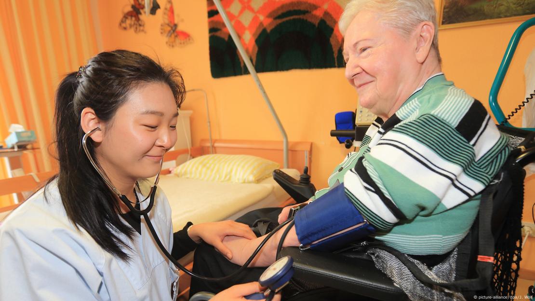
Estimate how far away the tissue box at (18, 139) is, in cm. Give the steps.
Opposite edges: (4, 140), (36, 137)
Actual size ~ 21.9 cm
Size in pixels = sqrt((36 - 4)**2 + (140 - 137)**2) = 32 px
Focal length ~ 270 px
Depth = focal length * actual size / size in pixels = 270 * 21.9 / 32 = 184.8 cm
